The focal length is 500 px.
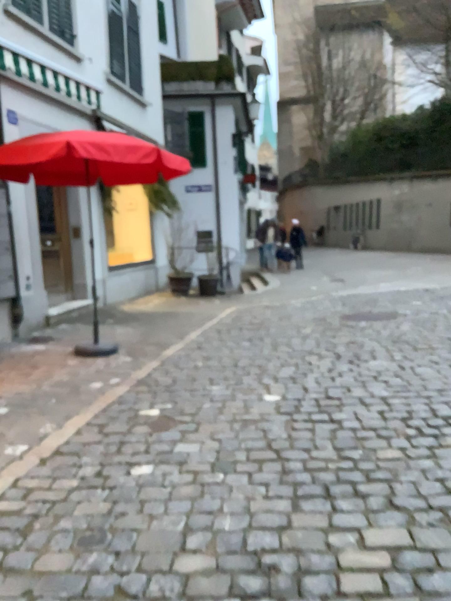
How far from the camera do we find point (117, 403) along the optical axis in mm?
3680

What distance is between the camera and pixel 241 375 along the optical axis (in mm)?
4207

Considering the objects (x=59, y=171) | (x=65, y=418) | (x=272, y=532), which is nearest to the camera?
(x=272, y=532)

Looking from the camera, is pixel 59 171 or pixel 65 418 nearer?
pixel 65 418

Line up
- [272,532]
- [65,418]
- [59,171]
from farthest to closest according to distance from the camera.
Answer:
[59,171] > [65,418] > [272,532]

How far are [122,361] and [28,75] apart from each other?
8.30ft

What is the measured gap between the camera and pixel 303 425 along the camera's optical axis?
3.14 meters

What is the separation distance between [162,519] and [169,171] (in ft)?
10.3

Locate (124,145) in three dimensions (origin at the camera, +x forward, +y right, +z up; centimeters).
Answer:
(438, -87, 129)

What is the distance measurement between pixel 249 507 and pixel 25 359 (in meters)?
3.23

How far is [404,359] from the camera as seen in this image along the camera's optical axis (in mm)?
4445

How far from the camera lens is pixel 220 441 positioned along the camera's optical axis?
9.77ft

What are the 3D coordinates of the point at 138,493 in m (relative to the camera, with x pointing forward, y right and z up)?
(2.45, -0.42, -0.97)

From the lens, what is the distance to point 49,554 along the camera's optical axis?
2033 millimetres

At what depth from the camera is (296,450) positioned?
2.80 meters

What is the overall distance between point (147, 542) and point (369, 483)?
41.7 inches

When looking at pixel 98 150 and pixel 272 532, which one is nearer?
pixel 272 532

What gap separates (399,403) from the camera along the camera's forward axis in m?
3.38

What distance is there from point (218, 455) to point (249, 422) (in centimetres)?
48

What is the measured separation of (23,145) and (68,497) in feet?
9.86

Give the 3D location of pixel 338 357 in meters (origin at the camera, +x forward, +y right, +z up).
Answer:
(4.63, 1.05, -0.58)

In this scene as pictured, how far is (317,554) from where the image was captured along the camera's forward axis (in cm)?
191
